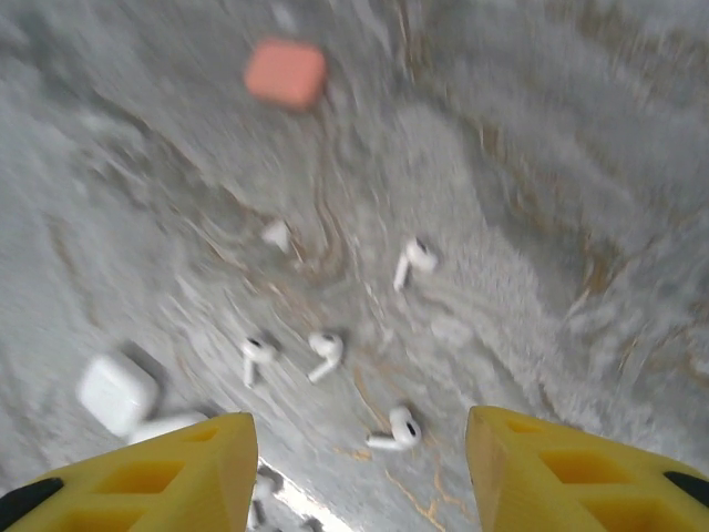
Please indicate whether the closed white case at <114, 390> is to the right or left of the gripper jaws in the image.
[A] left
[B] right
A

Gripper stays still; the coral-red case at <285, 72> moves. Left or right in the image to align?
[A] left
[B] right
B

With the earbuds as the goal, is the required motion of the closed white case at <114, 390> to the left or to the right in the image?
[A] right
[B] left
A

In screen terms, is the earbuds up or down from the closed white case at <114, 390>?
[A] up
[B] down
A

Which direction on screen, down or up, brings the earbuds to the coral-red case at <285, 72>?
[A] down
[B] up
B

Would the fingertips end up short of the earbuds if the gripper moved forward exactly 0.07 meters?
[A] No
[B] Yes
B

